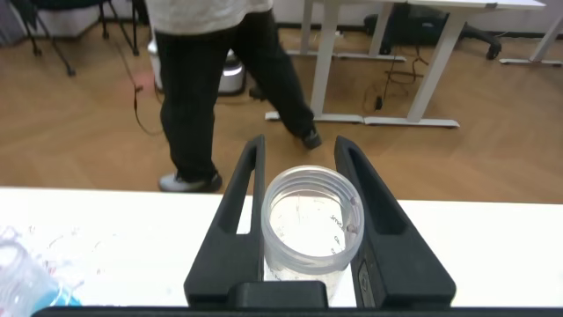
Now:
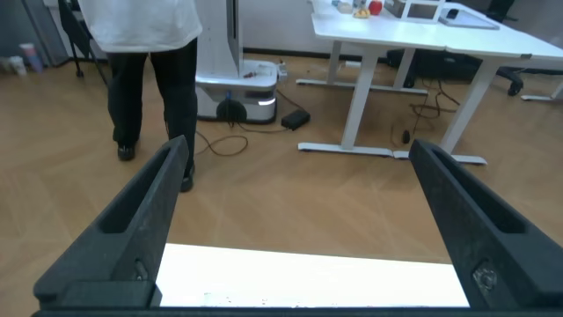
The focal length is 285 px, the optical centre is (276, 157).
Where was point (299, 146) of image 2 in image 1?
[266, 116]
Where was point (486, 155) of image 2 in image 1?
[460, 118]
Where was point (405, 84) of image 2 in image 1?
[381, 51]
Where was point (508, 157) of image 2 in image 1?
[481, 119]
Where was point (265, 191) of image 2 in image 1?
[227, 162]
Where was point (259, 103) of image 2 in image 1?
[224, 74]
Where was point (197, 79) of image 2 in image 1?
[153, 49]
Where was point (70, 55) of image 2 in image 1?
[25, 32]
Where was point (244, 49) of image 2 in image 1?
hidden
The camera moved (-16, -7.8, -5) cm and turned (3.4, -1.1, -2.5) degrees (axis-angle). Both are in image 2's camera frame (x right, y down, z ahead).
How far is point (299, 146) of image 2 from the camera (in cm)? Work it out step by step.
Same point in image 1: (266, 116)
Lens distortion: small
With the camera's turn undone = (266, 116) rotated by (-3.4, 1.1, 2.5) degrees = (273, 133)
Disparity in x = 273 - 299 = -26 px
Pixels from centre = 273 - 276 = -3 px
Depth = (focal length × move right - pixels from centre × move ahead) / disparity = (285 × (-16) - (-3) × (-5)) / (-26) = (-4560 - 15) / (-26) = -4575 / (-26) = 176.0 cm
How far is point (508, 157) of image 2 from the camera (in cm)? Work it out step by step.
Same point in image 1: (481, 119)
Lens distortion: small
With the camera's turn undone = (481, 119) rotated by (-3.4, 1.1, 2.5) degrees = (489, 145)
Disparity in x = 489 - 508 = -19 px
Pixels from centre = 489 - 276 = 213 px
Depth = (focal length × move right - pixels from centre × move ahead) / disparity = (285 × (-16) - 213 × (-5)) / (-19) = (-4560 - (-1065)) / (-19) = -3495 / (-19) = 183.9 cm
